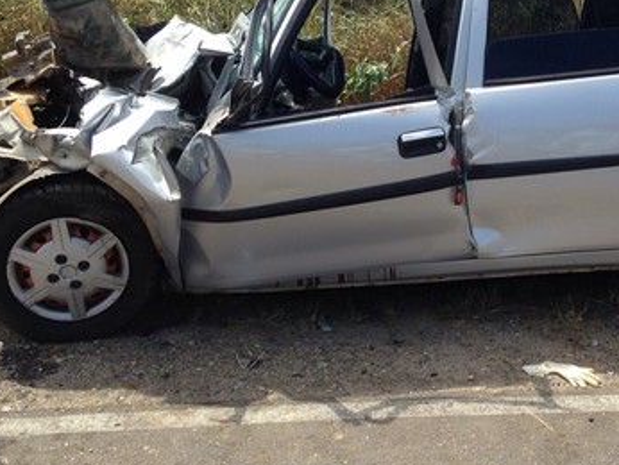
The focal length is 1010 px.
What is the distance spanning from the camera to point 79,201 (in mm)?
4316

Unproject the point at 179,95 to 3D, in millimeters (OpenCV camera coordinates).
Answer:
(-635, -674, 5006)

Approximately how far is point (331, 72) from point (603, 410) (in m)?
2.32

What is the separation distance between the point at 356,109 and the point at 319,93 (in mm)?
746

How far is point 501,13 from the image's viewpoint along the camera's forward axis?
429 centimetres

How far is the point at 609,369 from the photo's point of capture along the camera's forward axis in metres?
4.22

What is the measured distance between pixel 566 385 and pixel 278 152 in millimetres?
1522

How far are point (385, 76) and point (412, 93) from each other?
205 centimetres

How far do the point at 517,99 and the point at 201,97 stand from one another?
67.3 inches

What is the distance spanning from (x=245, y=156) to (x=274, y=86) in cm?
36

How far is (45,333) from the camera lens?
450 centimetres

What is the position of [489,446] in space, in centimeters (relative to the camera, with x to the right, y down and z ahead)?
(65, 77, 365)

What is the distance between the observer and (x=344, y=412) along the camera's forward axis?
394cm

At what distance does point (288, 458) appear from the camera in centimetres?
363

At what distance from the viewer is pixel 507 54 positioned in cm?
422

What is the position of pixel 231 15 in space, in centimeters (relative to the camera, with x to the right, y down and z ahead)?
(-60, -167, 776)

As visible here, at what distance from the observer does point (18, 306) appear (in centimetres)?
444

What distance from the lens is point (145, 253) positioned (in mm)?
4399
